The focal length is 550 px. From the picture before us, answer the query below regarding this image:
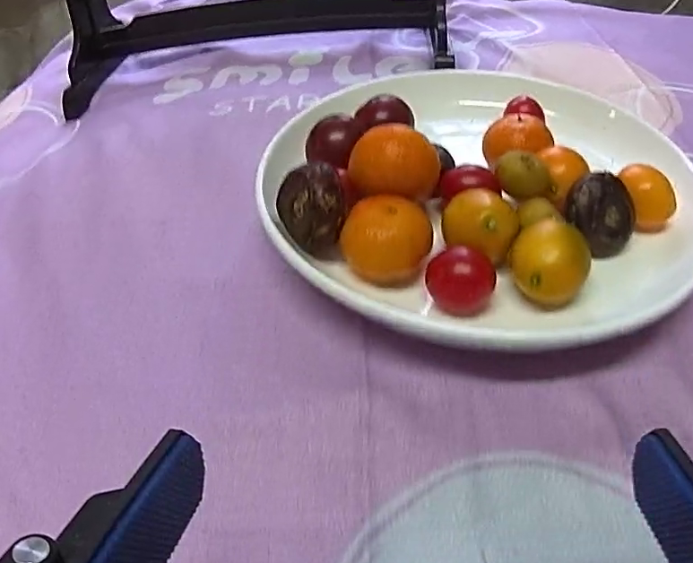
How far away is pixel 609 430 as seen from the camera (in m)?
0.21

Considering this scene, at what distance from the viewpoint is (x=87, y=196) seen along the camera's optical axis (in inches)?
13.79

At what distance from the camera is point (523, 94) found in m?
0.37

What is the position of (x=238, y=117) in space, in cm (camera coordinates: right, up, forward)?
(-8.3, 12.2, 39.7)

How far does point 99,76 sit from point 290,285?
0.37 metres

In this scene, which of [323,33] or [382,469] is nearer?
[382,469]

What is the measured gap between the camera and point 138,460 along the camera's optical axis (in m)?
0.22

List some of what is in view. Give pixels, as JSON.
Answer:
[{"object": "white plate", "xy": [659, 289]}]

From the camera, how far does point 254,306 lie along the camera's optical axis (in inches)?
10.74

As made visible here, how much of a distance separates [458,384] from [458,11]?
461 millimetres

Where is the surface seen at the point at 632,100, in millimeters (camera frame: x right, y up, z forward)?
(226, 148, 383)

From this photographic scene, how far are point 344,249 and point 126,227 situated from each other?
0.506 ft

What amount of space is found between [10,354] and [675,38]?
2.127ft

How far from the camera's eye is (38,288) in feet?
0.96

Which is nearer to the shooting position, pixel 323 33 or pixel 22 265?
pixel 22 265

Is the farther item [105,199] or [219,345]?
[105,199]

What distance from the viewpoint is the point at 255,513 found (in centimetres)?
19.8

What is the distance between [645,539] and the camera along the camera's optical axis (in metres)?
0.17
